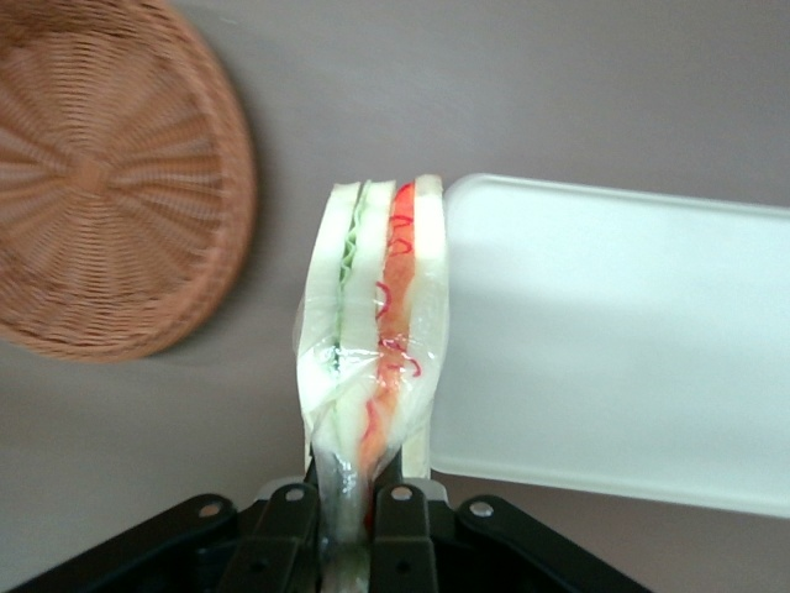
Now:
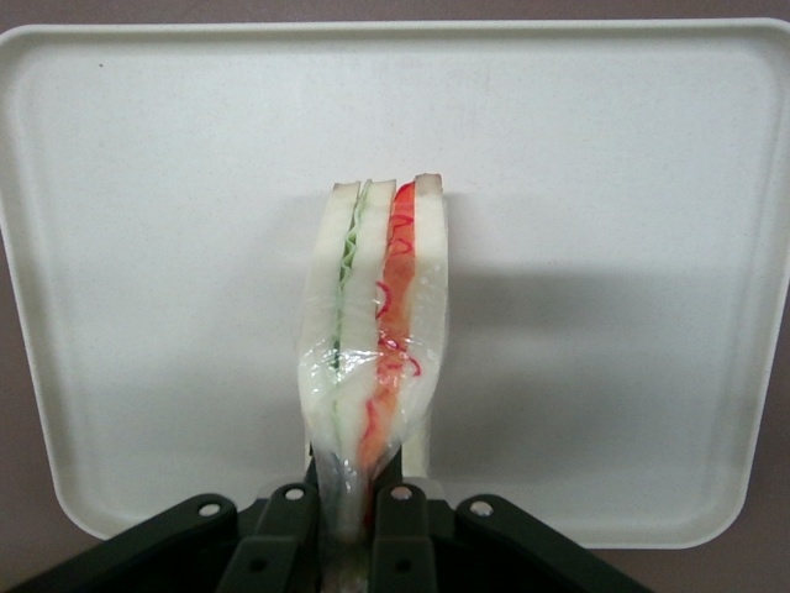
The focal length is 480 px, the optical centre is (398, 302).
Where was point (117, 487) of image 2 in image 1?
[444, 437]
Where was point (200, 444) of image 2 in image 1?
[504, 416]
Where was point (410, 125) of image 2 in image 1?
[681, 248]
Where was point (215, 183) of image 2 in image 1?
[559, 266]
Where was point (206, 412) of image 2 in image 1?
[514, 397]
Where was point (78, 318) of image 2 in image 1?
[453, 332]
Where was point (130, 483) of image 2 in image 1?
[452, 436]
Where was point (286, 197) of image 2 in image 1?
[599, 278]
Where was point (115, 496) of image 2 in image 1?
[441, 442]
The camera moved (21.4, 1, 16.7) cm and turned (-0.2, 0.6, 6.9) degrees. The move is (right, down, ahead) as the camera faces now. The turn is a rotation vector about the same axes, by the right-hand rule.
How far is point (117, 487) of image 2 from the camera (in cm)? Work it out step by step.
In image 1: (444, 437)
Lens distortion: small
Corrected for the turn = (444, 437) rotated by (0.2, -0.6, -6.9) degrees = (455, 429)
Parallax in x = 455 - 117 = 338 px
Pixels from centre = 455 - 398 = 57 px
Depth = (focal length * move right - pixels from centre * move ahead) / parallax = (480 * 21.4 - 57 * 16.7) / 338 = (10272 - 951.9) / 338 = 9320.1 / 338 = 27.6 cm
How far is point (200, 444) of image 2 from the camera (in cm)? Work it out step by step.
In image 1: (504, 416)
Lens distortion: small
Corrected for the turn = (504, 416) rotated by (0.2, -0.6, -6.9) degrees = (511, 401)
Parallax in x = 511 - 200 = 311 px
Pixels from centre = 511 - 398 = 113 px
Depth = (focal length * move right - pixels from centre * move ahead) / parallax = (480 * 21.4 - 113 * 16.7) / 311 = (10272 - 1887.1) / 311 = 8384.9 / 311 = 27.0 cm
